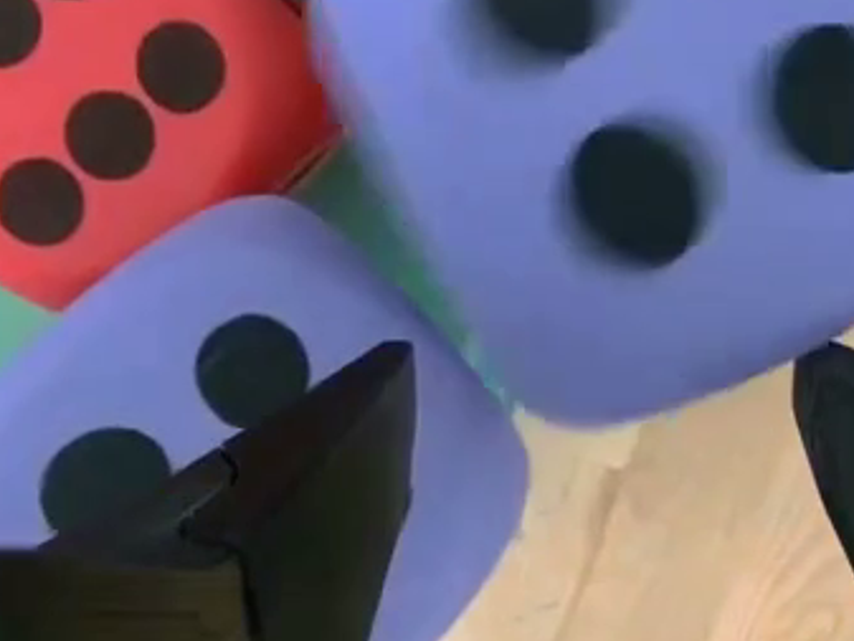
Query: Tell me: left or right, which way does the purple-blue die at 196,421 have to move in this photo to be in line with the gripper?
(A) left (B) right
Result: B
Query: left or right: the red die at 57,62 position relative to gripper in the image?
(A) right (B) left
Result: B
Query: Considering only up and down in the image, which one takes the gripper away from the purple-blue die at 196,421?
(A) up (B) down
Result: A
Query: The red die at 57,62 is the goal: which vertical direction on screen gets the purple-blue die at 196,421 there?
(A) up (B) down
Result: A
